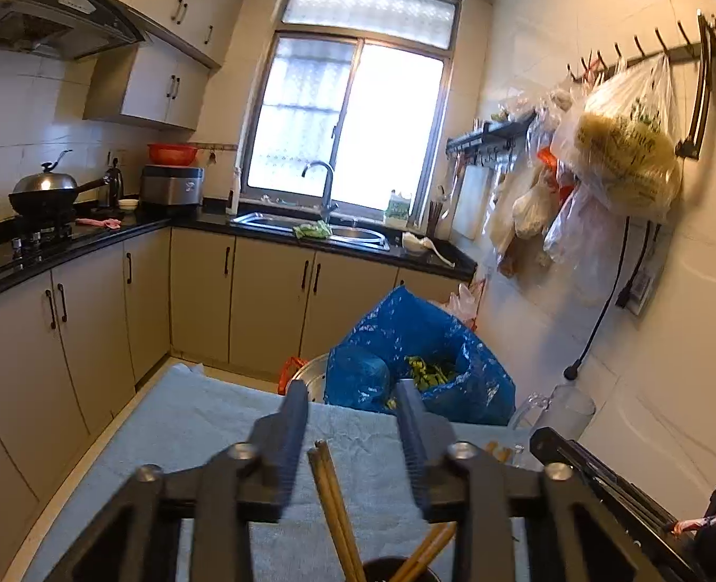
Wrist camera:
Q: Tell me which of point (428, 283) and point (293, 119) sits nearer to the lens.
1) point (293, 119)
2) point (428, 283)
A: 2)
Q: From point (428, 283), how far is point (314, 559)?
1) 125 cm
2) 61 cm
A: 1)
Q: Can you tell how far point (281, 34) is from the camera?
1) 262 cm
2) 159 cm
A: 2)
